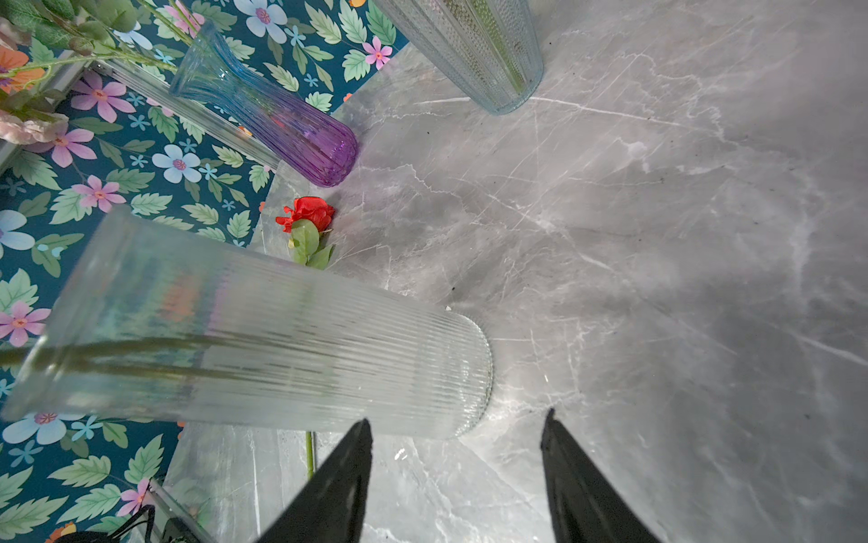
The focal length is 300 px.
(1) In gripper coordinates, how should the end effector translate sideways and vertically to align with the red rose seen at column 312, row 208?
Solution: Aligning the claw with the red rose seen at column 312, row 208 in the gripper's frame takes 20.6 centimeters to the left and 5.0 centimeters down.
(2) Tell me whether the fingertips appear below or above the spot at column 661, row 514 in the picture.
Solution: In the picture, the fingertips are above the spot at column 661, row 514.
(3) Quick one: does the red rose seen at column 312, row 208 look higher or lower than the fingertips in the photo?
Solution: The red rose seen at column 312, row 208 is higher in the photo.
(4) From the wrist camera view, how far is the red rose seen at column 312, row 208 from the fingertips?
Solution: About 43.7 centimeters from the red rose seen at column 312, row 208.
